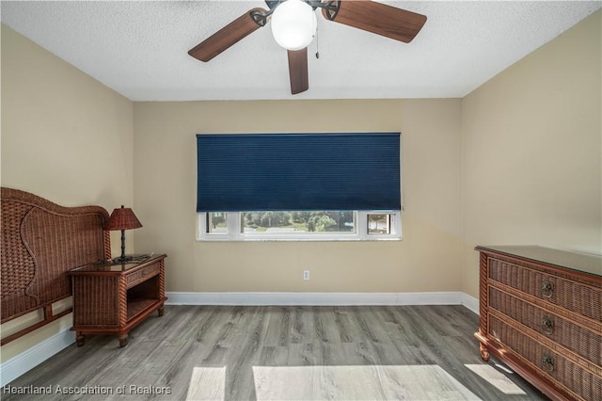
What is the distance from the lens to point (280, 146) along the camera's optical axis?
9.93 feet

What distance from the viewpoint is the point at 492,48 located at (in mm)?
2055

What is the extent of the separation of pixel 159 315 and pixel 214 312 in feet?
1.95

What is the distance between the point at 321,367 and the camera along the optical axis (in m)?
1.94

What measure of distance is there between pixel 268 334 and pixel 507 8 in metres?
3.12

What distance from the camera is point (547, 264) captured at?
4.90ft

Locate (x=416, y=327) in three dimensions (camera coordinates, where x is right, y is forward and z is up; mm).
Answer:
(1160, 2531, -1273)

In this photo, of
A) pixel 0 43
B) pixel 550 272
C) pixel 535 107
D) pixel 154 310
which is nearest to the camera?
pixel 550 272

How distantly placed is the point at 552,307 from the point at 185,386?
7.91 ft

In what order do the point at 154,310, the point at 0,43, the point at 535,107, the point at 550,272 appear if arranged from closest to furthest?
1. the point at 550,272
2. the point at 0,43
3. the point at 535,107
4. the point at 154,310

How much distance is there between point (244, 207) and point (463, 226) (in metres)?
2.66

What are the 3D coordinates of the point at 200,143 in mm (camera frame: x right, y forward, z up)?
(-1214, 3047, 689)

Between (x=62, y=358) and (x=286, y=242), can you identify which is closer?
(x=62, y=358)

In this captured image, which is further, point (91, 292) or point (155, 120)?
point (155, 120)

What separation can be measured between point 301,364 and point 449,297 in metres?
2.09

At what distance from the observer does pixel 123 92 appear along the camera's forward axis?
9.43 feet

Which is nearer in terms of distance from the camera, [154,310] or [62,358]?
[62,358]

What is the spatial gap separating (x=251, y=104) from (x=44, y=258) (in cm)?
243

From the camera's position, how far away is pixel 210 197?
3049 millimetres

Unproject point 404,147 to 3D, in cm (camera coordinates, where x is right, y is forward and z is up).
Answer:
(127, 307, 65)

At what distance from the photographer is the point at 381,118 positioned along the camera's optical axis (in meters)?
3.07

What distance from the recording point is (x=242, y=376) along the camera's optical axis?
1853mm

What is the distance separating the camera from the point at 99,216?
2557 mm
